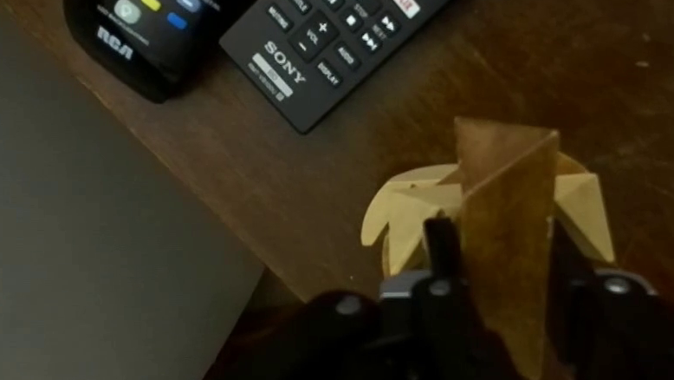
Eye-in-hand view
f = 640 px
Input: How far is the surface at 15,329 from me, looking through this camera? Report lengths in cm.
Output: Roughly 36.8 cm.
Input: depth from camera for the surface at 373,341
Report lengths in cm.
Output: Roughly 11.8 cm.
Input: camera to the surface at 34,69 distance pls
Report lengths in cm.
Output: Roughly 39.0 cm.
